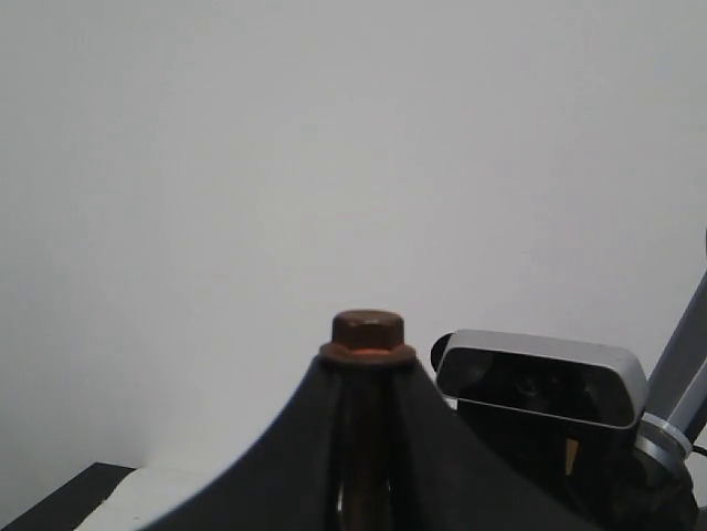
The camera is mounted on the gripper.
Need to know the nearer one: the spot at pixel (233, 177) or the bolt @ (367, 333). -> the bolt @ (367, 333)
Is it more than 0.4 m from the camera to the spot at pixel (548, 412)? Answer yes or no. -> no
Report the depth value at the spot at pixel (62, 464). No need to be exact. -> approx. 0.79 m
